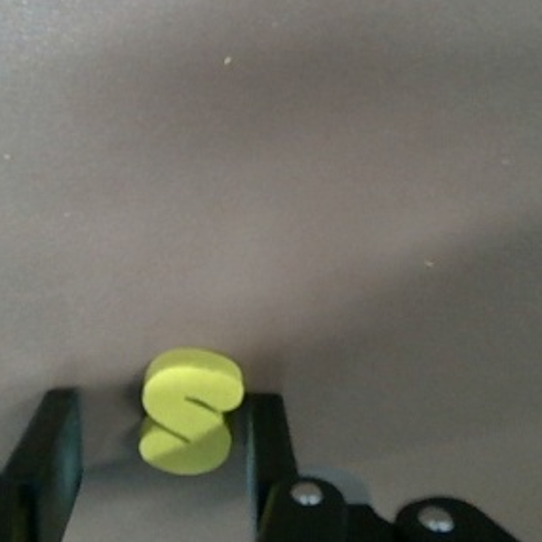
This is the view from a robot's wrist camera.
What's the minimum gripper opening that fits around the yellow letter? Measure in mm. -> Best guess: 15 mm.
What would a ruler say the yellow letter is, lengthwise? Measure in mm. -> Approximately 26 mm.
